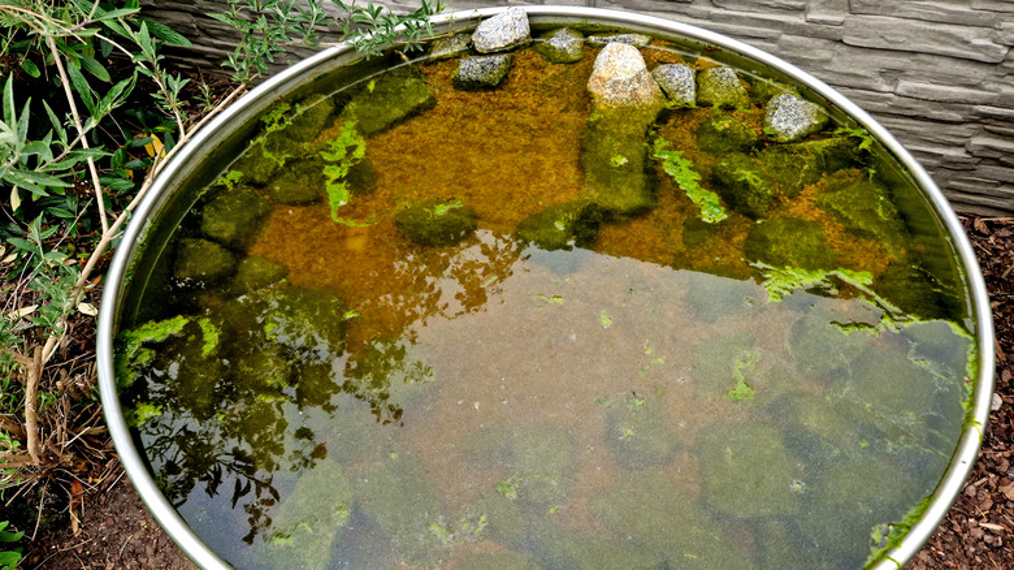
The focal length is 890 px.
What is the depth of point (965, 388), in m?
1.106
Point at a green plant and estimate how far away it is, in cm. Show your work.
Location: (689, 182)
Opposite edges: (655, 139), (720, 220)
Apparent span = √((720 − 655)² + (220 − 139)²) = 104 px
Actual span ≈ 15.2 cm
Distance from the camera = focal length × actual span / apparent span = 890 × 15.2 / 104 = 130.1 cm
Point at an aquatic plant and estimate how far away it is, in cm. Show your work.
Location: (341, 167)
Opposite edges: (336, 221), (347, 121)
Apparent span = √((347 − 336)² + (221 − 121)²) = 101 px
Actual span ≈ 15.4 cm
Distance from the camera = focal length × actual span / apparent span = 890 × 15.4 / 101 = 135.7 cm
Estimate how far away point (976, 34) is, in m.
1.455
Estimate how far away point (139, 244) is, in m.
1.251
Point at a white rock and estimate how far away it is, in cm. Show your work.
Location: (623, 78)
Opposite edges: (596, 59), (659, 102)
Apparent span = √((659 − 596)² + (102 − 59)²) = 76 px
Actual span ≈ 11.9 cm
Distance from the camera = focal length × actual span / apparent span = 890 × 11.9 / 76 = 139.4 cm
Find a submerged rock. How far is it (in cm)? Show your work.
Location: (619, 132)
Opposite edges: (616, 216), (623, 44)
Apparent span = √((623 − 616)² + (216 − 44)²) = 172 px
Actual span ≈ 26.2 cm
Distance from the camera = focal length × actual span / apparent span = 890 × 26.2 / 172 = 135.6 cm
